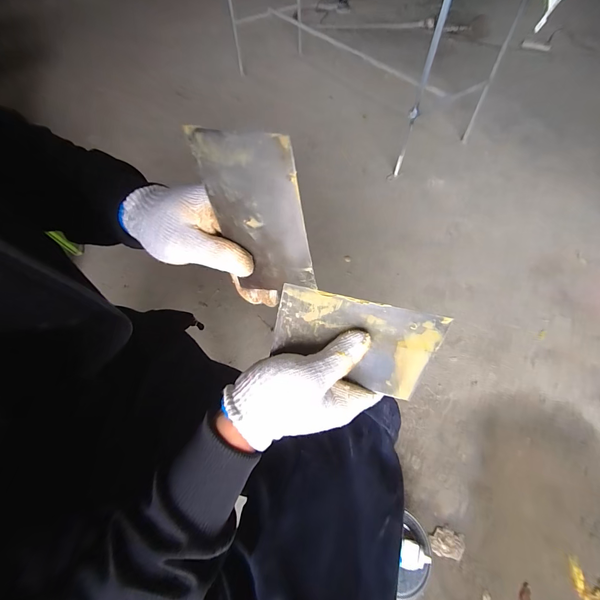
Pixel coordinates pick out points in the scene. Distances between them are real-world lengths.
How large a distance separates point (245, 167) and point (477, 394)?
1070 mm

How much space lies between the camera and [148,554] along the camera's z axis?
0.707 ft

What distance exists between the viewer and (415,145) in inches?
66.66

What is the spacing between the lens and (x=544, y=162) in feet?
5.056

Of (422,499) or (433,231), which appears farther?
(433,231)

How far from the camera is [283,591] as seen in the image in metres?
0.246

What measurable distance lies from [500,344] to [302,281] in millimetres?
1084

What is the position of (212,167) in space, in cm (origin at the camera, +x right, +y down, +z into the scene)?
(-6.1, -9.4, 20.1)

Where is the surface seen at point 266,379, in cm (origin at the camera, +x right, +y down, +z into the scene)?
(-2.5, 5.8, 22.7)

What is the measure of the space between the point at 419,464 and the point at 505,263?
0.846 meters

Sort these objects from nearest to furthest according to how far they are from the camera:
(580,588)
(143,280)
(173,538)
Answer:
(173,538) < (580,588) < (143,280)

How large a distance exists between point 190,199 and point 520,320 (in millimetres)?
1260

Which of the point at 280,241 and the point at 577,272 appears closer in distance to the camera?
the point at 280,241

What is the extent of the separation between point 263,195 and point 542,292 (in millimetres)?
1350

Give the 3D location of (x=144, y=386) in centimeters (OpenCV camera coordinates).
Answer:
(-19.9, 10.8, 38.8)

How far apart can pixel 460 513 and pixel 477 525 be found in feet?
0.151

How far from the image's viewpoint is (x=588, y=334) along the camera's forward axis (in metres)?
1.063

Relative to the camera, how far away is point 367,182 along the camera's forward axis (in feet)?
4.919

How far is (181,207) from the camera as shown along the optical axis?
22.6 centimetres

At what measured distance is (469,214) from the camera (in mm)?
1332

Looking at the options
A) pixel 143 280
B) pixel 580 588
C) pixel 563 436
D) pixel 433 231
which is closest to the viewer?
pixel 580 588

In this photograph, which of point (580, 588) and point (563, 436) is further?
point (563, 436)

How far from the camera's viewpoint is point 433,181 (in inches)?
55.94
